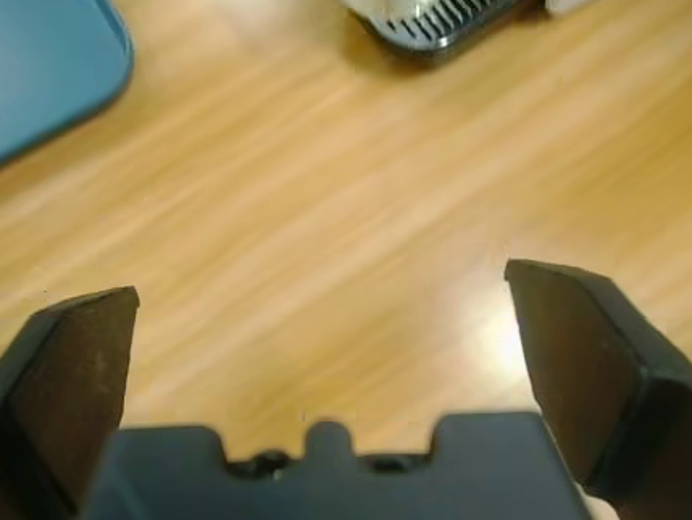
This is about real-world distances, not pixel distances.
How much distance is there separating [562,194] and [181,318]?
0.218 m

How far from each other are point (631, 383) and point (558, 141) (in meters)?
0.239

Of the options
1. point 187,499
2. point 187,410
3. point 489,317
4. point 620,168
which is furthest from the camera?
point 620,168

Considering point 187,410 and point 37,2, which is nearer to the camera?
point 187,410

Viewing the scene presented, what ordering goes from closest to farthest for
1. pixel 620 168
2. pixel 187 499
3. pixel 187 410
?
1. pixel 187 499
2. pixel 187 410
3. pixel 620 168

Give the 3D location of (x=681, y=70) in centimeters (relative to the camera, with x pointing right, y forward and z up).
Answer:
(19.3, 30.2, 10.8)

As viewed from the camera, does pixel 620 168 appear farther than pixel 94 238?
Yes

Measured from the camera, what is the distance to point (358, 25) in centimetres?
30.1

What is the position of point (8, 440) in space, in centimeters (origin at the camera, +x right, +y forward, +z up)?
(-5.2, 6.8, -2.8)

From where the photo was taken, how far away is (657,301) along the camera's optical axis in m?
0.263

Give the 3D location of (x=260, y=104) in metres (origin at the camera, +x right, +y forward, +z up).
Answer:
(-0.049, 0.285, 0.088)

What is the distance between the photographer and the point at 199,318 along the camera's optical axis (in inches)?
9.82

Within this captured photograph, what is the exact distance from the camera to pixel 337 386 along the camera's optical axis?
9.57 inches

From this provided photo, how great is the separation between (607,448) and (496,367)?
0.175 m

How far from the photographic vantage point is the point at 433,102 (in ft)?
0.950

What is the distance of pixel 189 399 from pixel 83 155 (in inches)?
5.93

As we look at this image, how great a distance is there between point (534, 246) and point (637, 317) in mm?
191

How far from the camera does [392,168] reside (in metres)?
0.278

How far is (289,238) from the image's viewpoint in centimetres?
26.4

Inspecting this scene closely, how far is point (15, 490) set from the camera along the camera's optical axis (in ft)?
0.233

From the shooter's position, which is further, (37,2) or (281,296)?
(37,2)

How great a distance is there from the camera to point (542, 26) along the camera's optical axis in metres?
0.306

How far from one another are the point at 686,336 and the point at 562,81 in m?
0.156
